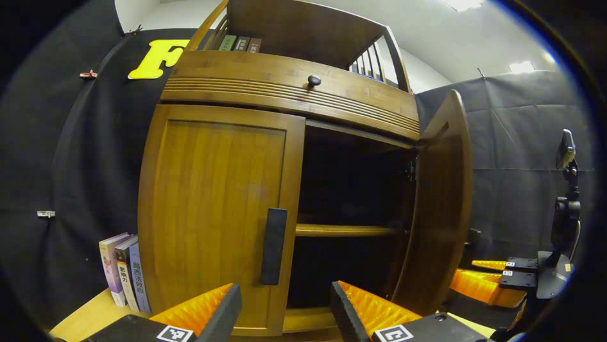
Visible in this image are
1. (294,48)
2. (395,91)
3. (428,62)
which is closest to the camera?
(395,91)

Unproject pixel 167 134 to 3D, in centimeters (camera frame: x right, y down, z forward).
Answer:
(-23.9, -8.1, 30.2)

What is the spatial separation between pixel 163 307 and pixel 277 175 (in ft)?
1.301

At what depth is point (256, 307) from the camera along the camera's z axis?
1.044ft

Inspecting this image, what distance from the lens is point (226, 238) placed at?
1.043 feet

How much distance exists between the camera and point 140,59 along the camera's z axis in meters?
0.634

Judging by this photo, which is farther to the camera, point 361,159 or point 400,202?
point 361,159

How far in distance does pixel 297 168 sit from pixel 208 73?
28.2 cm

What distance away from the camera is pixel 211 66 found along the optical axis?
0.341 meters

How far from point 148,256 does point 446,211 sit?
0.579 m

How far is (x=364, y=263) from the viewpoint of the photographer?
1.835 feet

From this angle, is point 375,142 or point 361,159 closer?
point 375,142

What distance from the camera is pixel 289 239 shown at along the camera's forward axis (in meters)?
0.343

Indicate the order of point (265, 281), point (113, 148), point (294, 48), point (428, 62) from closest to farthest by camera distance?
point (265, 281) < point (113, 148) < point (294, 48) < point (428, 62)

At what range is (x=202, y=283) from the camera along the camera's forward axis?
0.963ft

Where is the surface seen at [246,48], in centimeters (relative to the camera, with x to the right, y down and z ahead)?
(-19.1, -51.7, 60.9)

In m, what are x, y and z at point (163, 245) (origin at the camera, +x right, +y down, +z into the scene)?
(-0.247, 0.146, 0.278)

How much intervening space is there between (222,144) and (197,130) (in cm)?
5.5

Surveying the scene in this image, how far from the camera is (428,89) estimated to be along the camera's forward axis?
5.370ft

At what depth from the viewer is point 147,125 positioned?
64.7cm

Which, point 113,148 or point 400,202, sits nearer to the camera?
point 400,202

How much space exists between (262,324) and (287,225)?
0.271 meters

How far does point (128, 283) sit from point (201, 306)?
0.515 metres
